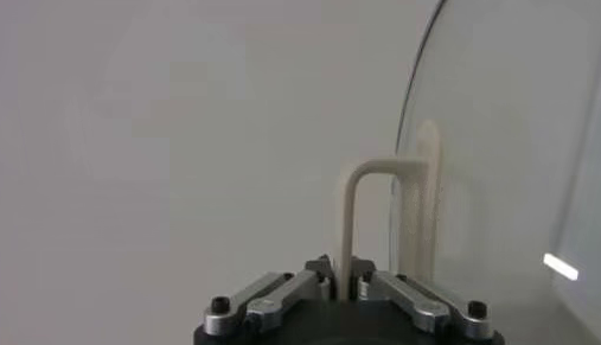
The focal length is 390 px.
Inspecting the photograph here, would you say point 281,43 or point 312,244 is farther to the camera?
point 312,244

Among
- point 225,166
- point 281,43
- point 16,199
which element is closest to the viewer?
point 281,43

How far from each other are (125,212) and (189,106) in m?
0.212

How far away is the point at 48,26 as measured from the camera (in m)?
0.602

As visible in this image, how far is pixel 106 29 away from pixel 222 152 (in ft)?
0.821

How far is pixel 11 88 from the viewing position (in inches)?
25.07

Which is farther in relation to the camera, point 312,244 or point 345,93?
point 312,244

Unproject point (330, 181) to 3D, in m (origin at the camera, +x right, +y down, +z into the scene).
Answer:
(0.045, 0.014, 0.580)

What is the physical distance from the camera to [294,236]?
61.0 centimetres

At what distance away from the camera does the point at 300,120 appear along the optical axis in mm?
566

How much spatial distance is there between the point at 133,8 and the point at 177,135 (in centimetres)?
19.2

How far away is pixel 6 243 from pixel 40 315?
5.68 inches

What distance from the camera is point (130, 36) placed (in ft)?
1.916

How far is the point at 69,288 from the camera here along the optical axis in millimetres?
705

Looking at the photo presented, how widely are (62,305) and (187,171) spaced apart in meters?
0.359

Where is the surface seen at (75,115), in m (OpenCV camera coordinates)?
(-0.353, -0.089, 0.628)

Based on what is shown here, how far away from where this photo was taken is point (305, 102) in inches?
22.02

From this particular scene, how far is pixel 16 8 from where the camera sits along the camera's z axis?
1.976 feet

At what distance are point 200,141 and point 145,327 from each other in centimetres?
35.3

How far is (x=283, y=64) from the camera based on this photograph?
0.552 metres

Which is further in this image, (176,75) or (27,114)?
(27,114)

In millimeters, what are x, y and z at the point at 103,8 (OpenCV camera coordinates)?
(-289, -240, 583)

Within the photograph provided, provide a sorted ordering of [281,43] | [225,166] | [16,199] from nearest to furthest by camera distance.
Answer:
[281,43] < [225,166] < [16,199]
